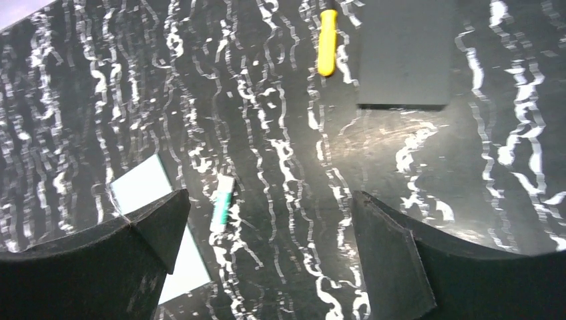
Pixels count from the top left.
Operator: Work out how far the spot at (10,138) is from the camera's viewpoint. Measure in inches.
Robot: 23.2 in
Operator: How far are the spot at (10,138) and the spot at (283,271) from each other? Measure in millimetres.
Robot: 625 mm
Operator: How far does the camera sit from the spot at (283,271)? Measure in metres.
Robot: 0.401 m
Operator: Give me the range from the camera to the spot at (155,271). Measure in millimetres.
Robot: 108 mm
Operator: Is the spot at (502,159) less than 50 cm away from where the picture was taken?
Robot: yes
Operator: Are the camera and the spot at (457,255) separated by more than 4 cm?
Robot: yes
